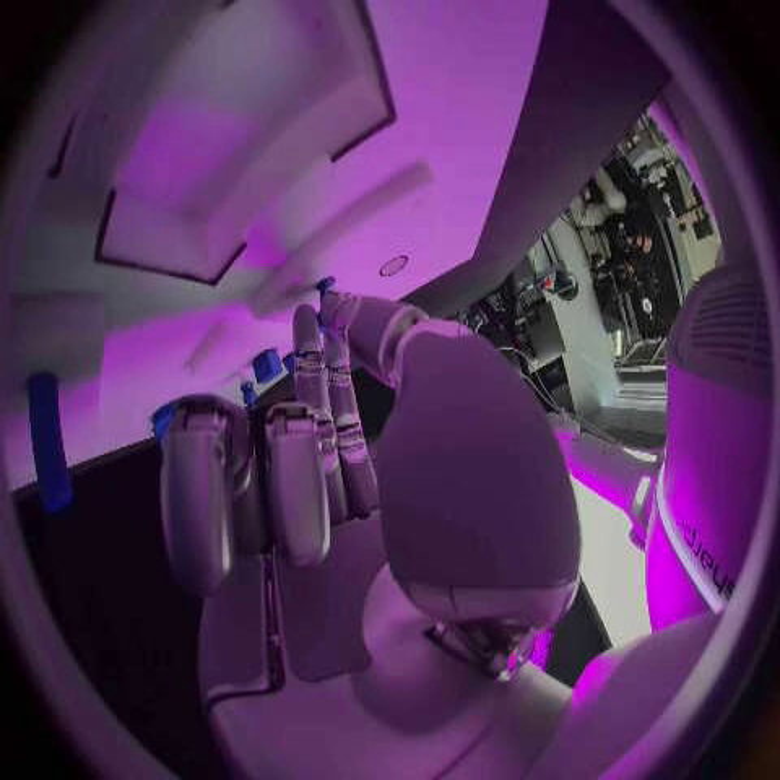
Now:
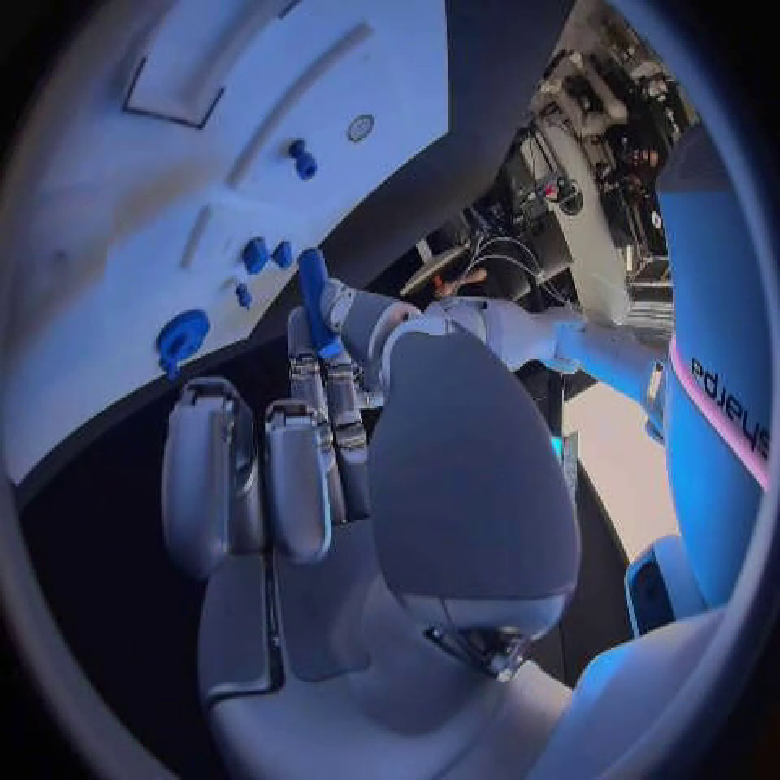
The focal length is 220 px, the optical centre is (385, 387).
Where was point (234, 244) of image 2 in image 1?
[244, 352]
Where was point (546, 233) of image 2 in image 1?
[542, 323]
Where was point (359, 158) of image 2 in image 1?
[385, 283]
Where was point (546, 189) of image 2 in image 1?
[545, 281]
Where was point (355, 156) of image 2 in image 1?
[382, 285]
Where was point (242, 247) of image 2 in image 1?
[253, 356]
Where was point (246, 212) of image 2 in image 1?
[260, 328]
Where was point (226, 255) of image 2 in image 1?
[234, 359]
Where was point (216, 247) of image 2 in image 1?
[225, 354]
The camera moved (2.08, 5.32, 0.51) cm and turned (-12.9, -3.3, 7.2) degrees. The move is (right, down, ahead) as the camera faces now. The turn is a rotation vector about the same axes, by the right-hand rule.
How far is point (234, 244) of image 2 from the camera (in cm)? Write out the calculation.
In image 1: (244, 352)
Lens distortion: too large to triangulate
Estimated depth ≈ 14.2 cm
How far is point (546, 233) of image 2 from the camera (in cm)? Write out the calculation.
In image 1: (542, 323)
Lens distortion: too large to triangulate
Estimated depth ≈ 101.7 cm
